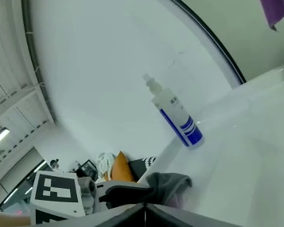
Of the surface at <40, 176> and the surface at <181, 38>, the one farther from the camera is the surface at <181, 38>.
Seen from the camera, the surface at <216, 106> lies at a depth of 38.9 cm.
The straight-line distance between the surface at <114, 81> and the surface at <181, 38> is 45.0 cm.
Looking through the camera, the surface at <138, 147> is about 94.0 cm away.
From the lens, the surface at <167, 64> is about 45.9 cm away.
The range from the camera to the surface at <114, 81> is 72.0 cm.
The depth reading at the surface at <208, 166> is 21.1 cm.
